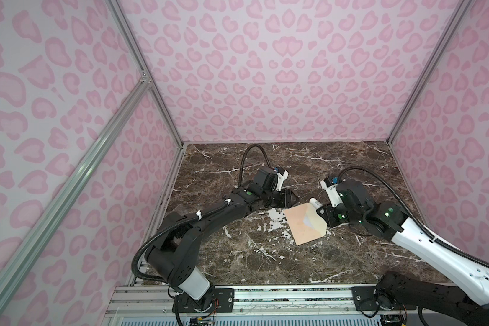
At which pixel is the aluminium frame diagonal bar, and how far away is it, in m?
(135, 95), 0.854 m
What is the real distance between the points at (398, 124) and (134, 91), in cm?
123.8
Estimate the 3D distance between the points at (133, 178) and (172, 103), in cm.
40.3
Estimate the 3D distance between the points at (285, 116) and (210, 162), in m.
0.45
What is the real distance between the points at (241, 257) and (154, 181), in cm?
55.4
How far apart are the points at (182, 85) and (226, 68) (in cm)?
22.6
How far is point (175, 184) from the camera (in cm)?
106.3
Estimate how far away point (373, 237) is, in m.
0.89
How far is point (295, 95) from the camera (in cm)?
105.4
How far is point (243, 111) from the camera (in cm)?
112.4
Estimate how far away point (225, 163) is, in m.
1.14
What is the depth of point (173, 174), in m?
1.13
